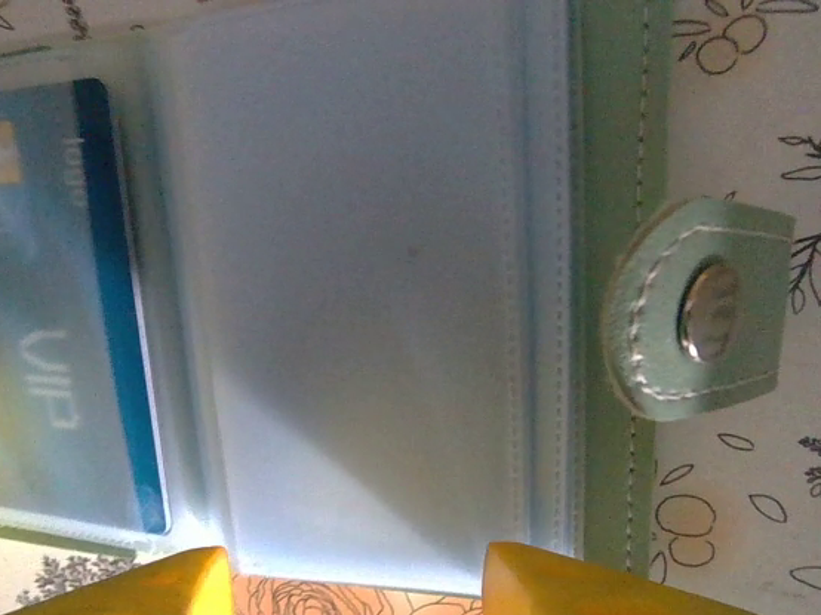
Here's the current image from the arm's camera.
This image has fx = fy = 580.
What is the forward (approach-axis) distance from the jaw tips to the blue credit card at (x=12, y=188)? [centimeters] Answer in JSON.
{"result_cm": 4.2}
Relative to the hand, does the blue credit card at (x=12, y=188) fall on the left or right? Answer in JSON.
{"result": "left"}
